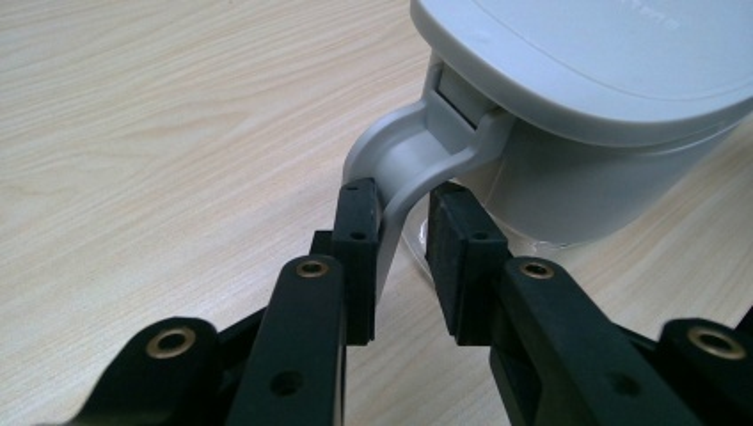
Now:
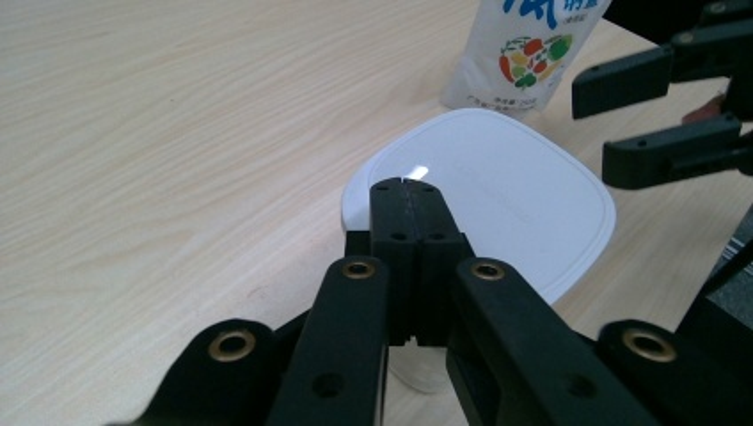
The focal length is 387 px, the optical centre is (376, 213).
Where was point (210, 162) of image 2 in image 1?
[268, 55]
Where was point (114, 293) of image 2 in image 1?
[167, 161]
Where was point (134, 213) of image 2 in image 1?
[189, 94]
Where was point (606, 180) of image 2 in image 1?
moved
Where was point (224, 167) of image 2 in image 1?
[282, 61]
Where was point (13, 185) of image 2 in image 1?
[73, 63]
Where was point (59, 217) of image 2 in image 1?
[115, 92]
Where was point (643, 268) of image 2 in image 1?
[750, 185]
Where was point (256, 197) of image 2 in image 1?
[315, 88]
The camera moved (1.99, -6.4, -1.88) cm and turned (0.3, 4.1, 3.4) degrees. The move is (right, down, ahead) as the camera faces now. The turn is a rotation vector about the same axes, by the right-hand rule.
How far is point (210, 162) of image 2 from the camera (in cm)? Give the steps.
In image 1: (268, 55)
Lens distortion: small
With the camera's turn undone = (268, 55) rotated by (-0.3, -4.1, -3.4) degrees = (228, 61)
Disparity in y = 61 - 162 = -101 px
Pixels from centre = 61 - 213 = -152 px
Depth = (focal length · move down - pixels from centre · move ahead) / disparity = (387 · (-6.4) - (-152) · (-1.88)) / (-101) = (-2476.8 - 285.76) / (-101) = -2762.56 / (-101) = 27.4 cm
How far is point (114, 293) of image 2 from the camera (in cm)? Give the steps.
In image 1: (167, 161)
Lens distortion: small
With the camera's turn undone = (167, 161) rotated by (-0.3, -4.1, -3.4) degrees = (127, 175)
Disparity in y = 175 - 293 = -118 px
Pixels from centre = 175 - 213 = -38 px
Depth = (focal length · move down - pixels from centre · move ahead) / disparity = (387 · (-6.4) - (-38) · (-1.88)) / (-118) = (-2476.8 - 71.44) / (-118) = -2548.24 / (-118) = 21.6 cm
